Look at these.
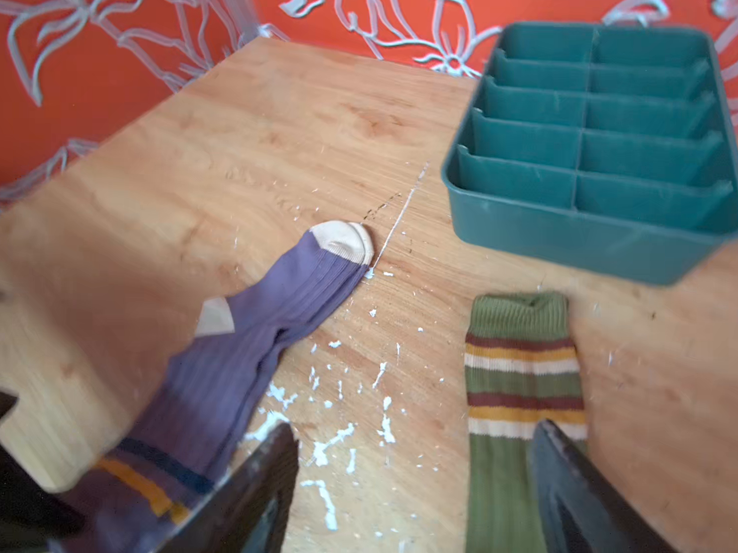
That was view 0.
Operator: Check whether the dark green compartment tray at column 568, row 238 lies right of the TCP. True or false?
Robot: true
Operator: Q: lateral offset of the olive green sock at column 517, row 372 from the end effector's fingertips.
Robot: right by 0.084 m
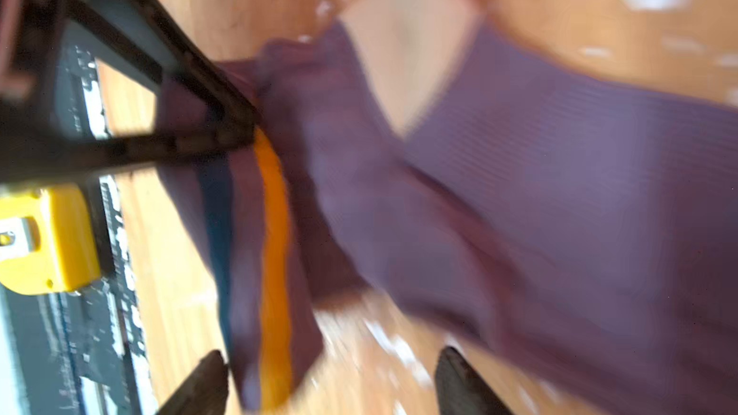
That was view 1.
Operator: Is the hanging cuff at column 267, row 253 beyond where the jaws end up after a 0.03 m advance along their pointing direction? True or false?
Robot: false
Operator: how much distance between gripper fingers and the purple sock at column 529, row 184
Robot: 0.081 m
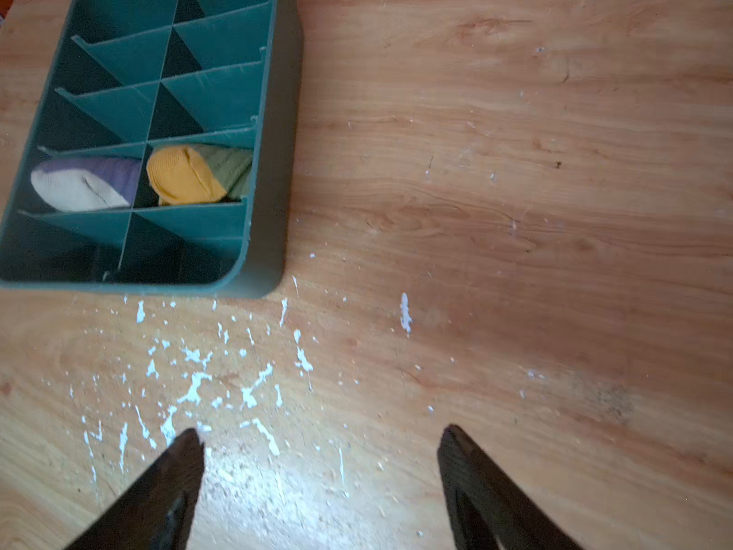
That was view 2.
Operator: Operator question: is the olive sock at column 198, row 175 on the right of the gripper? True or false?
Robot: false
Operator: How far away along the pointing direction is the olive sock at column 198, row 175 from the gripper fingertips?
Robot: 0.182 m
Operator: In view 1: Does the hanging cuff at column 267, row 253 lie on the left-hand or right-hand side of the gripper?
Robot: left
